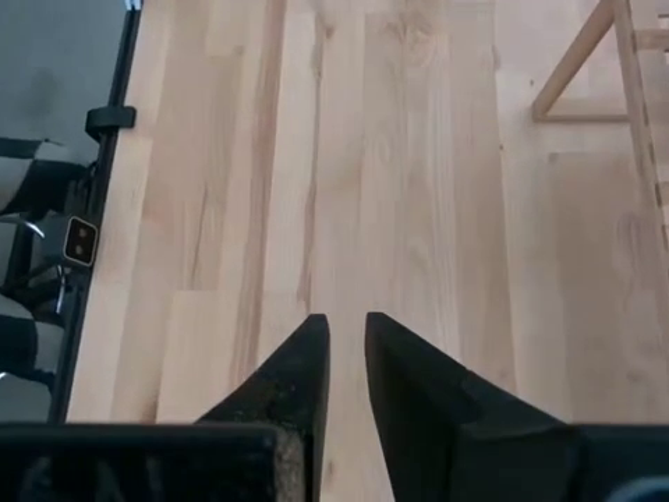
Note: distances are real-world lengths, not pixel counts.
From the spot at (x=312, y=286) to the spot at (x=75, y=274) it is 24.7 cm.
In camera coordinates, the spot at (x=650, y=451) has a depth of 3.6 cm.
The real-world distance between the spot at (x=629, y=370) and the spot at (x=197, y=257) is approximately 41.3 cm.
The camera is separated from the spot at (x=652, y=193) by 28.3 cm.
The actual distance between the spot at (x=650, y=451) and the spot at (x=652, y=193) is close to 30.2 cm.
